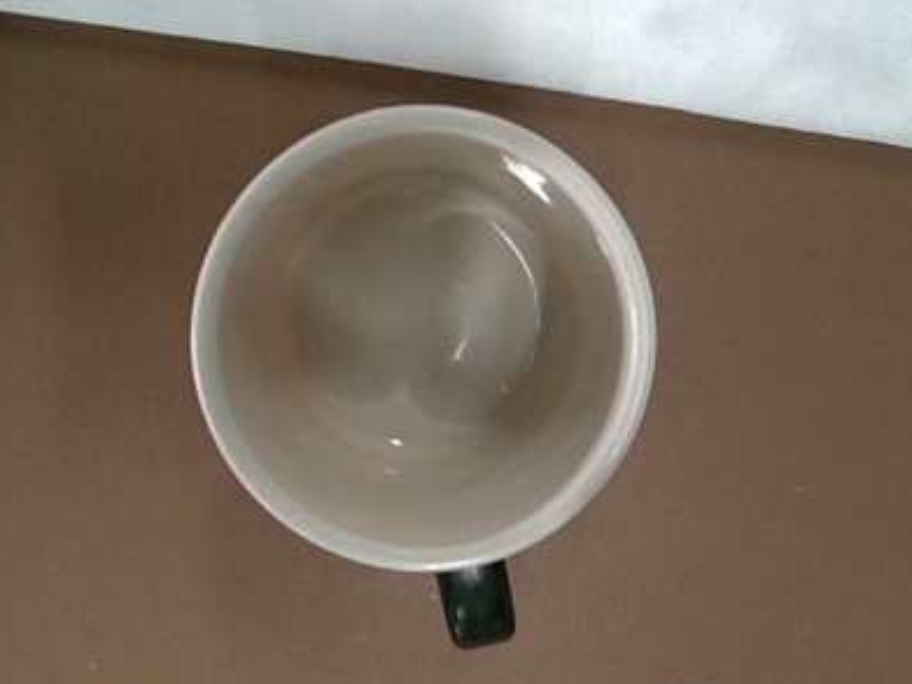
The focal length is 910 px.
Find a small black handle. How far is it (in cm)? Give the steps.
Location: (476, 594)
Edges: (446, 612), (512, 599)
Size in the image = √((512 - 446)² + (612 - 599)²) = 67 px
Actual size ≈ 1.6 cm
Distance = focal length · actual size / size in the image = 910 · 1.6 / 67 = 21.7 cm
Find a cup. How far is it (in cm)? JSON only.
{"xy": [425, 318], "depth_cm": 27.1}
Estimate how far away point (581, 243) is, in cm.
20.5
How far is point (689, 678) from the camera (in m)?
0.291
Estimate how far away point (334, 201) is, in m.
0.264
